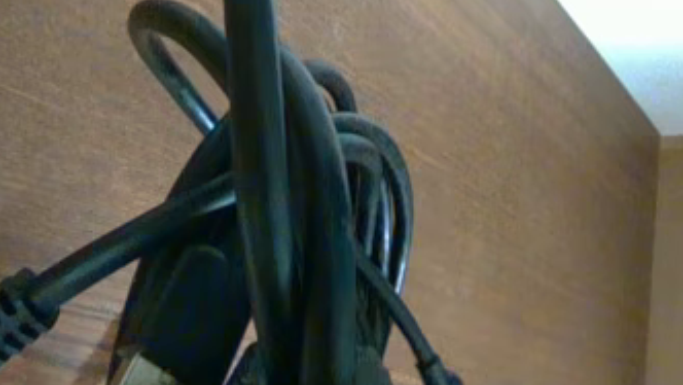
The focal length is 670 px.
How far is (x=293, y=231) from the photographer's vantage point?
87 millimetres

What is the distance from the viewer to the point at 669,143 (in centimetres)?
96.4

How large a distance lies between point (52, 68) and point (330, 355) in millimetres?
233

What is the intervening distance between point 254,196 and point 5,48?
21.8 cm

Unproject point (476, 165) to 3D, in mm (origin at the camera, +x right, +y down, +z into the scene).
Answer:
(109, -22, 548)

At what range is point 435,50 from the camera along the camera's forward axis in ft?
1.641

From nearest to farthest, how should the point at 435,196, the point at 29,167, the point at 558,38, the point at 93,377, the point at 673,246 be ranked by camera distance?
the point at 29,167 < the point at 93,377 < the point at 435,196 < the point at 558,38 < the point at 673,246

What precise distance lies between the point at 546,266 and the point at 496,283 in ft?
0.340

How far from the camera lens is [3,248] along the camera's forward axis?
258mm

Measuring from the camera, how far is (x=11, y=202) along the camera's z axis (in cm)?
26.0

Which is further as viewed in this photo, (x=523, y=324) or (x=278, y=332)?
(x=523, y=324)

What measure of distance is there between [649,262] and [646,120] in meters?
0.192

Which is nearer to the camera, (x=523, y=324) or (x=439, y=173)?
(x=439, y=173)

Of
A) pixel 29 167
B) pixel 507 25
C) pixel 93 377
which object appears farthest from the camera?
pixel 507 25

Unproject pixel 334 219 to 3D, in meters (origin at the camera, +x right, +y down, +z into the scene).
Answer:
(-0.001, 0.003, 0.090)

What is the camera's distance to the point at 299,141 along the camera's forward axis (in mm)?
92

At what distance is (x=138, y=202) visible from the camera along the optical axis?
1.001 feet

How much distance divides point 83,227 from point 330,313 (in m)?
0.226

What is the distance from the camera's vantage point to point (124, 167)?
0.981ft

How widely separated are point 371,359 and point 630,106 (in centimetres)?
86.5

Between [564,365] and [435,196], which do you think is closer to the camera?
[435,196]

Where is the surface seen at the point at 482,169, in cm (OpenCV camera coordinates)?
(11.6, -1.9, 55.7)

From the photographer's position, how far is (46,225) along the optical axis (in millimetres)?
271
